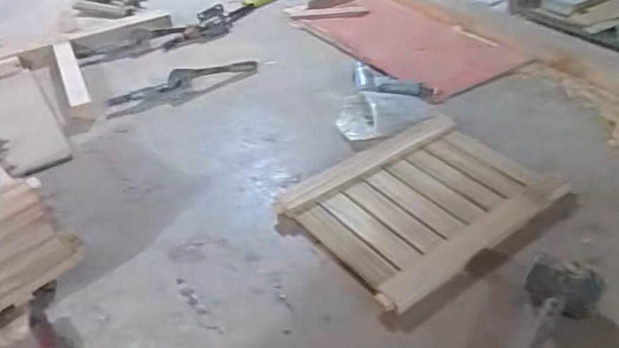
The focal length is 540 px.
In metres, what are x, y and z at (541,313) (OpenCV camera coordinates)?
(0.301, 0.181, 0.702)

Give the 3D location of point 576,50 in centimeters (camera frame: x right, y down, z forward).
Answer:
(64.9, -30.1, 131.2)

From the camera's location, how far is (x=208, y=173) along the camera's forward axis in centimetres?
107.9

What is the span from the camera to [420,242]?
0.856 metres

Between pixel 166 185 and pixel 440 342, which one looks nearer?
pixel 440 342

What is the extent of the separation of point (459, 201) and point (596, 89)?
1.803ft

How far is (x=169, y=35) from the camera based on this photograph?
1.614m

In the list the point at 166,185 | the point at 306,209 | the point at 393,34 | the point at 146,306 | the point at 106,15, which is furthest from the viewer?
the point at 106,15

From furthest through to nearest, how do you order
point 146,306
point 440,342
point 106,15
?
1. point 106,15
2. point 146,306
3. point 440,342

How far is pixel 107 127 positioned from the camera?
1.241 m

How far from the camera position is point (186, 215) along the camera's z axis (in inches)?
38.57

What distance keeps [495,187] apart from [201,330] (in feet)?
1.801

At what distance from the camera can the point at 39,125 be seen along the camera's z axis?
1.277 metres

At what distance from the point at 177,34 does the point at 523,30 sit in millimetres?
978

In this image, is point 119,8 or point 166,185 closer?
point 166,185

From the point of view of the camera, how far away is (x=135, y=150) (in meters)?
1.171

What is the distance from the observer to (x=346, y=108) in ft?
3.969

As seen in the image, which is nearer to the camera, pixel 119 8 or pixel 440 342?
pixel 440 342

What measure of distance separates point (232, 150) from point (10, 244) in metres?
0.510

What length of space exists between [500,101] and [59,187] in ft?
3.219

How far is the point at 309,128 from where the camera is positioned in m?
1.180

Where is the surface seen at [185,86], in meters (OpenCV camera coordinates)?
(-0.310, -0.220, 1.354)

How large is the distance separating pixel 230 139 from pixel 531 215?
2.041ft
